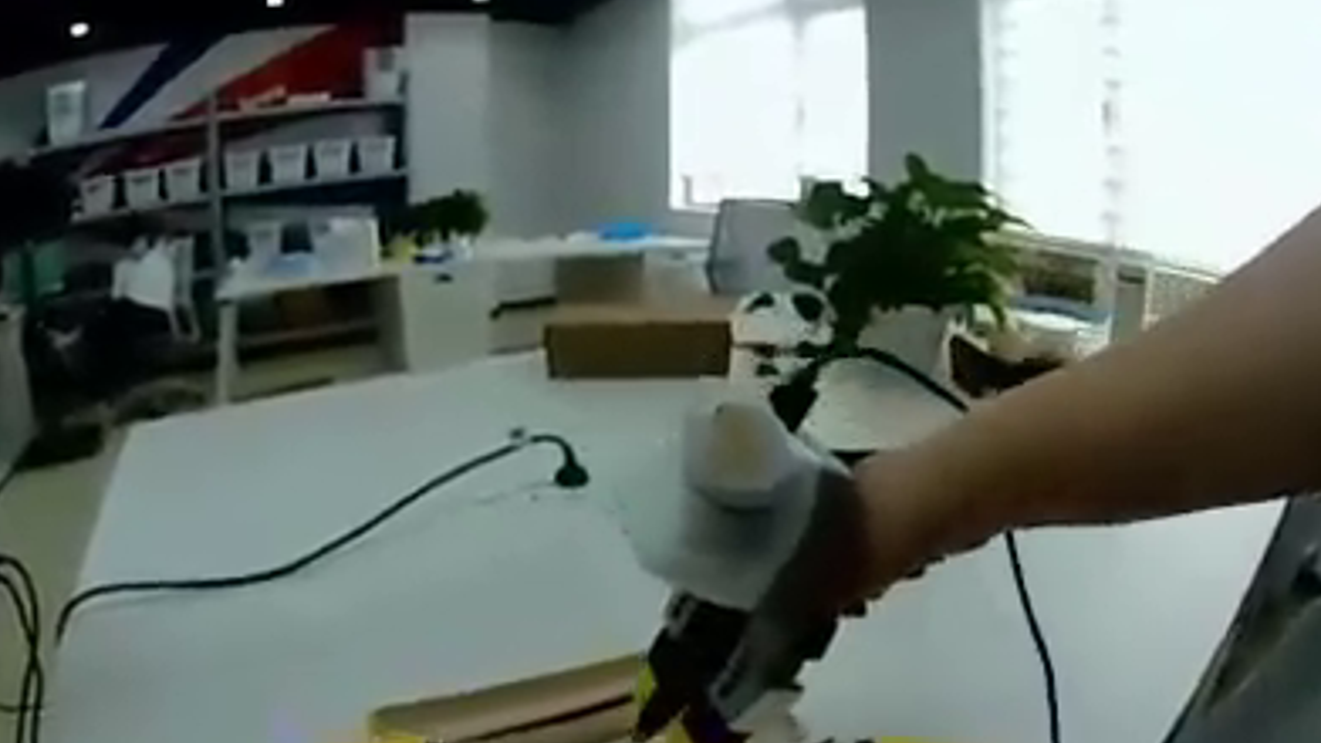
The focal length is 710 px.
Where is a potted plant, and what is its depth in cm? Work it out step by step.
Location: (913, 258)
Opposite edges: (848, 186), (915, 366)
Size in the image = sqrt((915 - 848)^2 + (366 - 186)^2) = 192 px
Actual size: about 31.4 cm
Depth = focal length * actual size / size in the image = 710 * 31.4 / 192 = 116.1 cm
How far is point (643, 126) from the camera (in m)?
4.670
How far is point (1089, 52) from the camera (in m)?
1.991
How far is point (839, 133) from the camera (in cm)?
322.9
